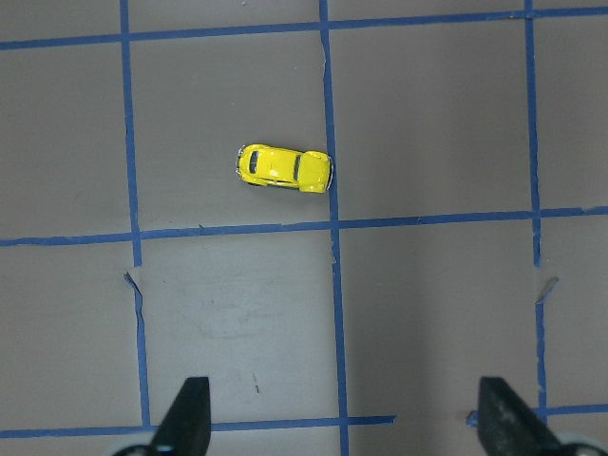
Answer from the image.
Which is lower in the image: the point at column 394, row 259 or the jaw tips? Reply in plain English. In the image, the jaw tips appear lower than the point at column 394, row 259.
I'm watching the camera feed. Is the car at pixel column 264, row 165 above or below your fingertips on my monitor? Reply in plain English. The car at pixel column 264, row 165 appears above the fingertips in the picture.
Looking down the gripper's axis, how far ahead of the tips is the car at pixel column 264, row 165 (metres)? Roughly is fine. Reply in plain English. Looking down the gripper's axis, the fingertips are behind the car at pixel column 264, row 165 by 0.35 m.
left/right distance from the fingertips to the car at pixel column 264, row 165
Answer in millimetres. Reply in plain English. For the fingers to line up with the car at pixel column 264, row 165, the hand should shift 60 mm left.
